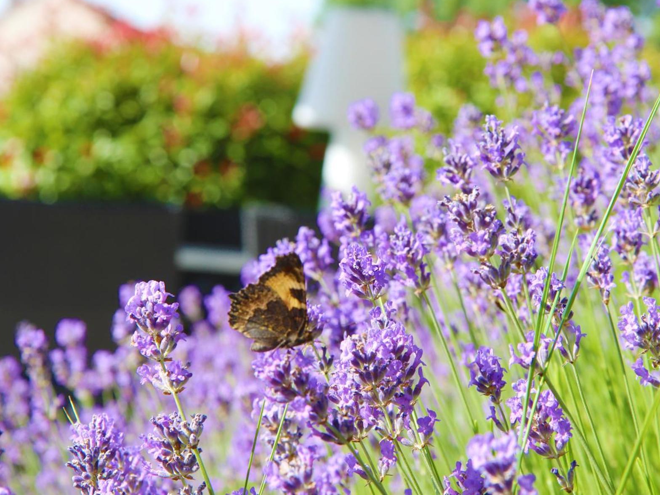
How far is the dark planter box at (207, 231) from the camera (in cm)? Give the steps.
Edge pixels: (181, 228), (241, 228)
Actual size ≈ 38.6 cm
Apparent size = 241 - 181 = 60 px
Focal length ≈ 810 px
Depth = focal length × actual size / apparent size = 810 × 38.6 / 60 = 521.1 cm
